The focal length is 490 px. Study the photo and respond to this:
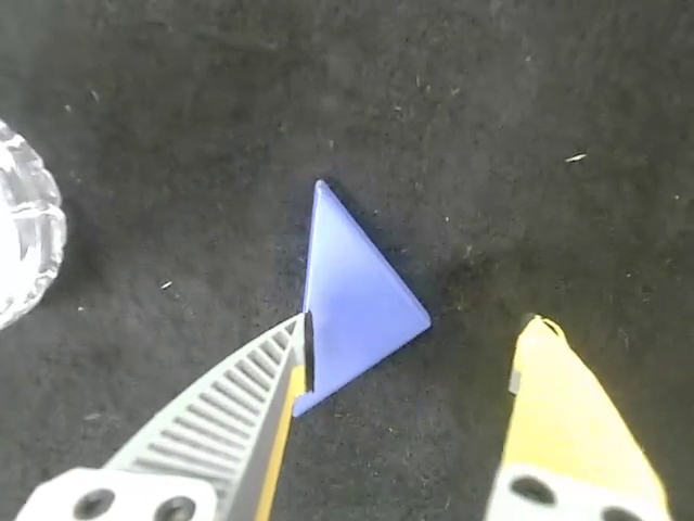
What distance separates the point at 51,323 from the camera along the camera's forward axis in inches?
5.60

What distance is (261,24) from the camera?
121 millimetres

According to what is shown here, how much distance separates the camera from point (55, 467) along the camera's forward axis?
0.15 meters

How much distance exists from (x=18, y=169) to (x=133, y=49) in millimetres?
40

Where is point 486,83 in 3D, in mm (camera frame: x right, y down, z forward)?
(37, -42, 123)

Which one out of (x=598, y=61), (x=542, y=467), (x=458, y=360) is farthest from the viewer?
(x=458, y=360)

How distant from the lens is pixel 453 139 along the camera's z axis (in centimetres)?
12.6

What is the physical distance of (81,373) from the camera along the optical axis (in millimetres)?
146

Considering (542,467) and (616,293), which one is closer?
(542,467)

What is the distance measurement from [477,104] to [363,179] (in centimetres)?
3.4

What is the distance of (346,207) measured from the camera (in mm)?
131

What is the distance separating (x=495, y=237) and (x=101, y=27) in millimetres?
113

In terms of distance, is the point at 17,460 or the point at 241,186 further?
the point at 17,460

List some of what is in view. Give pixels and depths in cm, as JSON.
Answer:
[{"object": "counter", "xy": [521, 121], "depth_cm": 12.5}]

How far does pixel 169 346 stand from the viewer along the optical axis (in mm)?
143

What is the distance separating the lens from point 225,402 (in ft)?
0.31

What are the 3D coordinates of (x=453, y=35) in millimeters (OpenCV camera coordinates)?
(29, -53, 120)

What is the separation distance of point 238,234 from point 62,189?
0.05m
